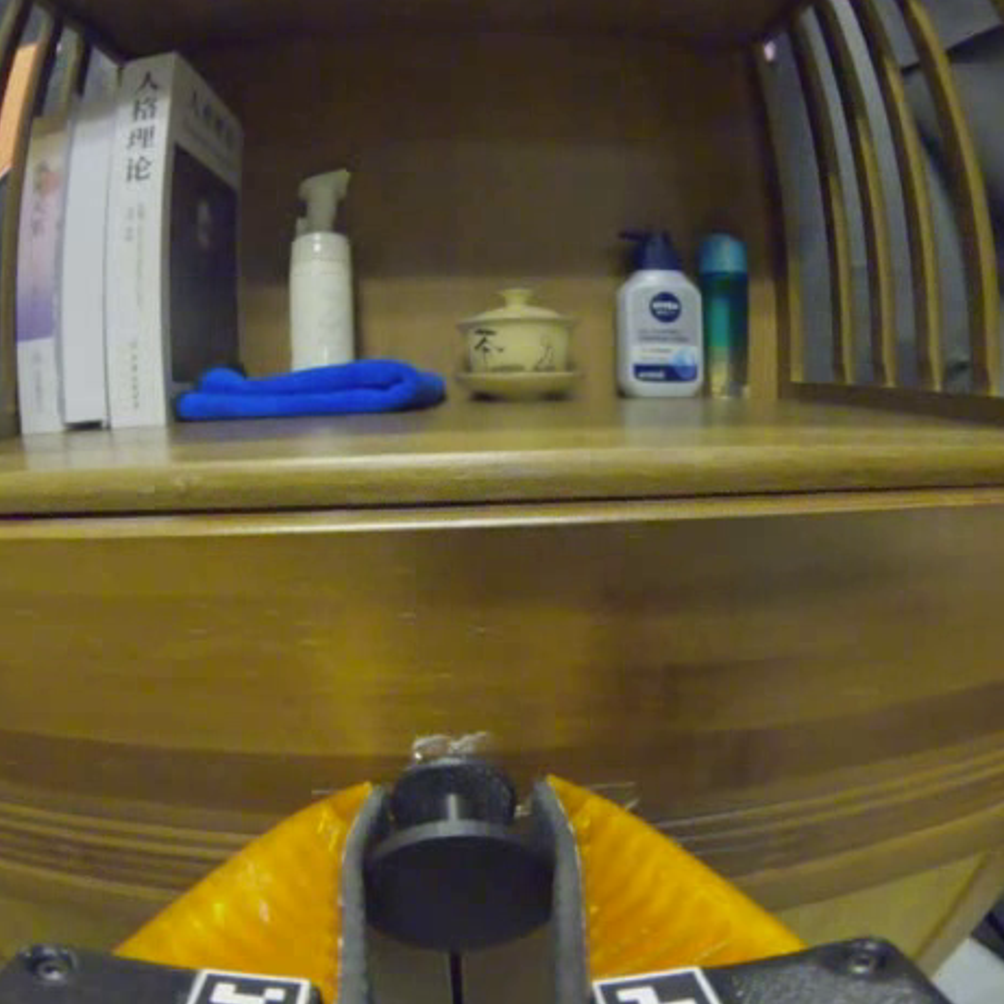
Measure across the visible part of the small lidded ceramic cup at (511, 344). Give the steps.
True span ~ 7.2 cm
Edges: (462, 344), (571, 344)
Span in the image = 571 - 462 = 109 px
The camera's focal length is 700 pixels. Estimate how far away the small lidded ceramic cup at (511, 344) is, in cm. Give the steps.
Depth = focal length * true span / span in the image = 700 * 7.2 / 109 = 46.2 cm
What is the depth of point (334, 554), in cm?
15.0
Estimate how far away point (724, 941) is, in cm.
7.3
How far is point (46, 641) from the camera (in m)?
0.150
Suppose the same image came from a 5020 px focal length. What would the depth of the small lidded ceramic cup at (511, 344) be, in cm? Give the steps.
Depth = focal length * true span / span in the image = 5020 * 7.2 / 109 = 331.6 cm
